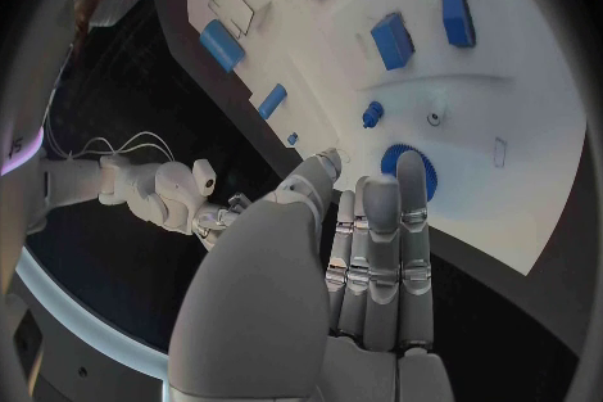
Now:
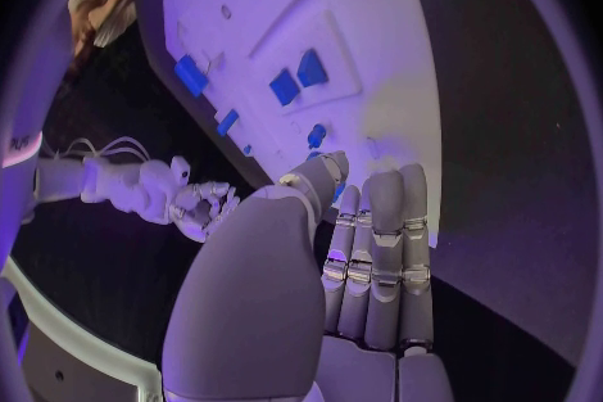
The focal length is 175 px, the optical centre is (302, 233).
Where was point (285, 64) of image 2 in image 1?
[391, 9]
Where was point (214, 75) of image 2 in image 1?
[254, 40]
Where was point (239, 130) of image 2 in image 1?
[284, 114]
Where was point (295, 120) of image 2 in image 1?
[376, 96]
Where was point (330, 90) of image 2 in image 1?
[463, 61]
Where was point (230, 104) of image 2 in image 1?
[274, 80]
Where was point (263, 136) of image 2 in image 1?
[318, 121]
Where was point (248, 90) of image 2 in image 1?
[305, 56]
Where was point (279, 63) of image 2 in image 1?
[378, 6]
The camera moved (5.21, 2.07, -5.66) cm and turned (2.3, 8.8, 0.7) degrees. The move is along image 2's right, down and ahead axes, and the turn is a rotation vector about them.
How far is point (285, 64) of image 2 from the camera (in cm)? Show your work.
In image 1: (391, 9)
Lens distortion: too large to triangulate
Estimated depth ≈ 12.3 cm
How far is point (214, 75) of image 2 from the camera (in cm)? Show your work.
In image 1: (254, 40)
Lens distortion: too large to triangulate
Estimated depth ≈ 20.9 cm
